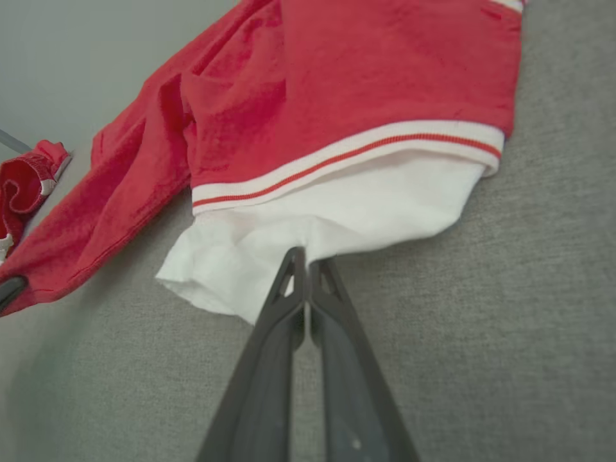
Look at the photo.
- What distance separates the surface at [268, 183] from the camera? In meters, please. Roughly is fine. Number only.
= 0.17
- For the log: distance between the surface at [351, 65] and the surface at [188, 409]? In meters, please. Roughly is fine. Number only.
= 0.19
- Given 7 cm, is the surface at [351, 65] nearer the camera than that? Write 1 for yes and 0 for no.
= 0
